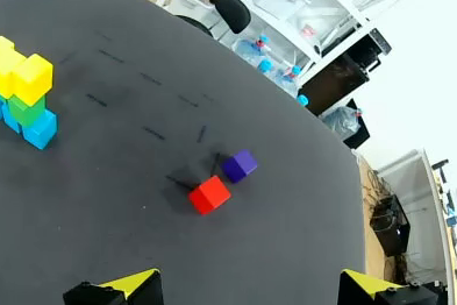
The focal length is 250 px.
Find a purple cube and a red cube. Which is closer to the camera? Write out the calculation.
Purple cube: pixel (241, 165), depth ≈ 31.2 cm
Red cube: pixel (212, 192), depth ≈ 26.7 cm
Depths: 26.7 < 31.2
Closer to the camera: red cube
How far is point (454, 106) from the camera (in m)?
1.691
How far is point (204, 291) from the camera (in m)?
0.246
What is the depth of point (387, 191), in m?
2.768
